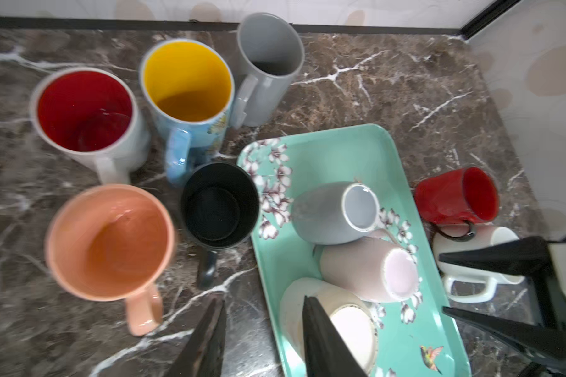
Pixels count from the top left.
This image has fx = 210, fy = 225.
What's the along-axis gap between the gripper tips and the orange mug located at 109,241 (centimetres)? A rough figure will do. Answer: 13 cm.
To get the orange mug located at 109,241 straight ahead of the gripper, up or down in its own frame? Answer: Down.
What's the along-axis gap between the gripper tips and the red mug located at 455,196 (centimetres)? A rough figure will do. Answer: 23 cm.
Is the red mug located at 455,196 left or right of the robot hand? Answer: Right.
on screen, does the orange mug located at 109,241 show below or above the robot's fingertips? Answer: Above.
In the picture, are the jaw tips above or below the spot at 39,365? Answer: Above.
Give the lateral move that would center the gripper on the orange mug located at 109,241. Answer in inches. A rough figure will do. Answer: Left 7 in.
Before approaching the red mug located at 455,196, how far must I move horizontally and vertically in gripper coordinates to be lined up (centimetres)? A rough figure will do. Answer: Right 30 cm and down 7 cm.
